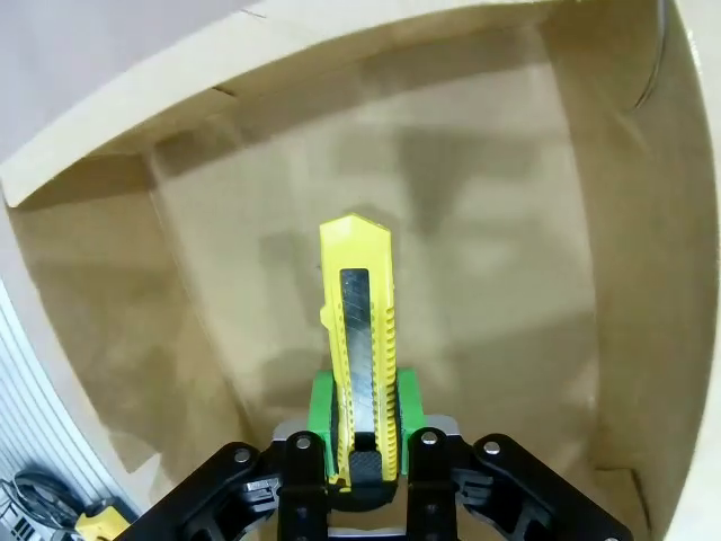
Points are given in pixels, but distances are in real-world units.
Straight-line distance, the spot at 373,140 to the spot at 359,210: 1.1 in.
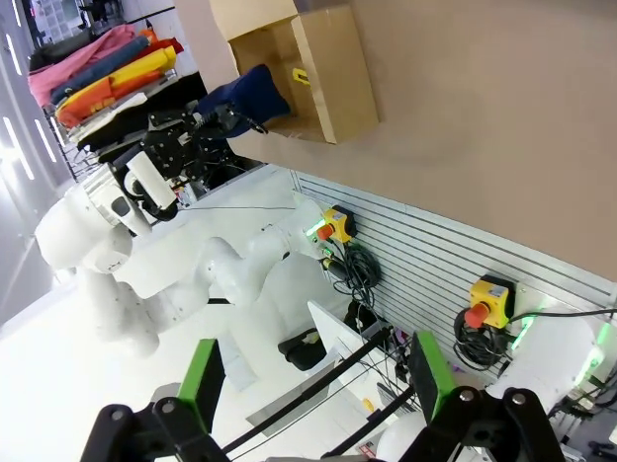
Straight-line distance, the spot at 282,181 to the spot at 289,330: 42.9 in.
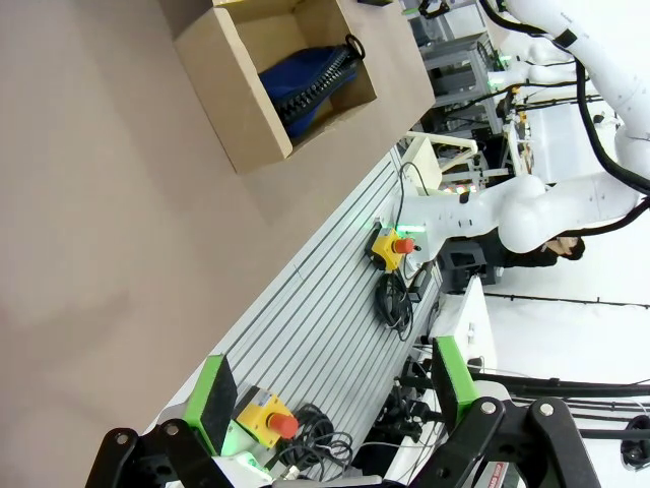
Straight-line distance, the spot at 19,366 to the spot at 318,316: 22.9 in.
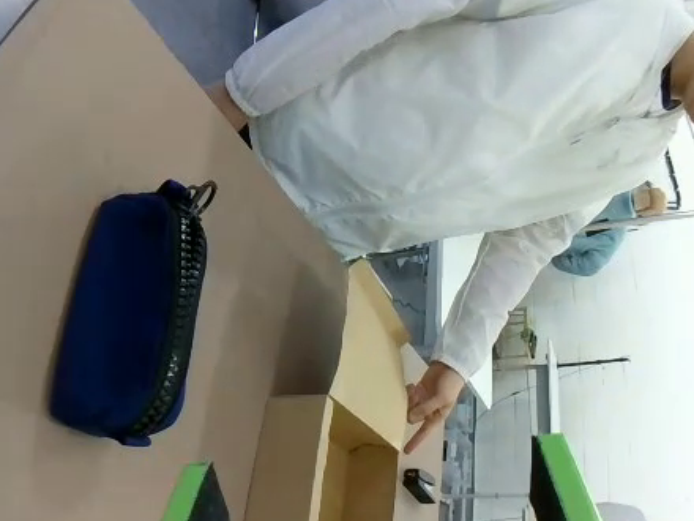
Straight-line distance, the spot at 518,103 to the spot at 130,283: 19.0 in.
